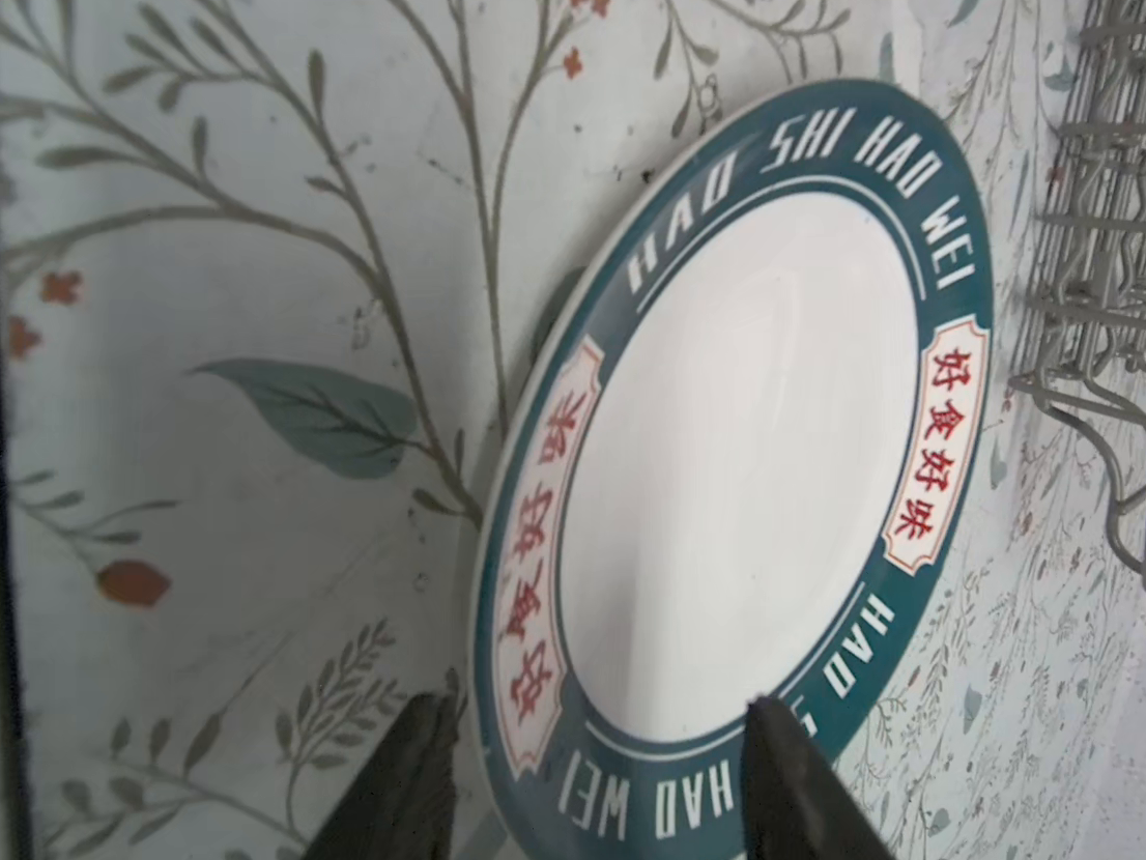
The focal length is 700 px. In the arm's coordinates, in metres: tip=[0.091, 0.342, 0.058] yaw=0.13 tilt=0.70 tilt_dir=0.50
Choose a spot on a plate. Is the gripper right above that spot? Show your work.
Plate: pixel (734, 476)
Spot straight below the gripper: (493, 641)
Error right in the picture ≈ 0.072 m
Error up in the picture ≈ 0.004 m
Picture right, in the arm's axes = (cos(yaw), sin(yaw)) = (cos(0.13), sin(0.13)) = (0.992, 0.130)
Picture up, in the arm's axes = (-sin(yaw), cos(yaw)) = (-0.130, 0.992)
Move = error right × picture right + error up × picture up = 0.072 × (0.992, 0.130) + 0.004 × (-0.130, 0.992) = (0.071, 0.013) m
Goal = tip + move = (0.091, 0.342) + (0.071, 0.013) = (0.162, 0.355) m
Length of the move = √(0.071² + 0.013²) = 0.072 m
Lined up (within 0.02 m)? 0.072 ≥ 0.02, so no
